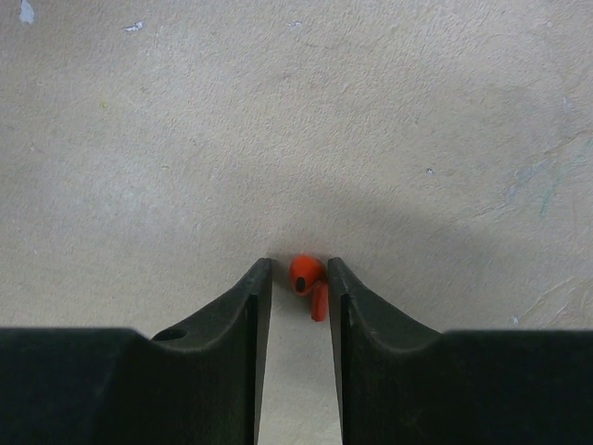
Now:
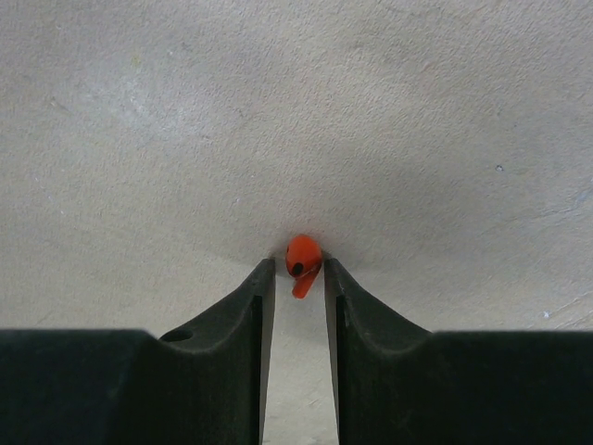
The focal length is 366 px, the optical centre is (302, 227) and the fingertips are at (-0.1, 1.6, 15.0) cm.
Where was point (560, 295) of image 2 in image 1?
[522, 296]
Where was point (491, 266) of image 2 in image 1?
[447, 271]
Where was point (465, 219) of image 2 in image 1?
[411, 224]
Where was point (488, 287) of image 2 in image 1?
[450, 295]
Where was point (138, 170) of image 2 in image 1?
[107, 203]
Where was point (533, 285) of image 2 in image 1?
[493, 287]
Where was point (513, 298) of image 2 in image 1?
[478, 305]
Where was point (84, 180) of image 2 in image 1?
[57, 217]
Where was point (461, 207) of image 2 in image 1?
[404, 212]
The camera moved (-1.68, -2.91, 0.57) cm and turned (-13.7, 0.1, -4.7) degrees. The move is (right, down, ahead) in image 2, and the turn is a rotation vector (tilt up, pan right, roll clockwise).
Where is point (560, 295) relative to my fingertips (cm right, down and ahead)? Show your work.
In image 1: (522, 296)
Lens distortion: small
With the camera's turn undone = (522, 296) rotated by (13.7, -0.1, 4.7) degrees = (514, 225)
Shift in y = 225 - 295 = -70 px
Pixels from centre = 225 - 227 = -2 px
Depth = (focal length × move down - pixels from centre × move ahead) / shift = (366 × (-2.91) - (-2) × 0.57) / (-70) = (-1065.06 - (-1.14)) / (-70) = -1063.92 / (-70) = 15.2 cm
Right of the camera ≈ 10.9 cm
Down from the camera ≈ 2.9 cm
Offset = (right, down, depth) - fingertips = (10.9, 2.9, 15.2) - (-0.1, 1.6, 15.0) = (11.0, 1.3, 0.2) cm
Between the fingers? no
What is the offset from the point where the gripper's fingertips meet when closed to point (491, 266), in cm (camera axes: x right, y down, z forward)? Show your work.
In image 1: (447, 271)
Lens distortion: small
With the camera's turn undone = (447, 271) rotated by (13.7, -0.1, 4.7) degrees = (445, 195)
Shift in y = 195 - 266 = -71 px
Pixels from centre = 195 - 227 = -32 px
Depth = (focal length × move down - pixels from centre × move ahead) / shift = (366 × (-2.91) - (-32) × 0.57) / (-71) = (-1065.06 - (-18.24)) / (-71) = -1046.82 / (-71) = 14.7 cm
Right of the camera = (x - centre x) × depth / focal length = (491 - 302) × 14.7 / 366 = 7.6 cm
Down from the camera = (y - centre y) × depth / focal length = (266 - 227) × 14.7 / 366 = 1.6 cm
Offset = (right, down, depth) - fingertips = (7.6, 1.6, 14.7) - (-0.1, 1.6, 15.0) = (7.7, 0.0, -0.3) cm
Between the fingers? no
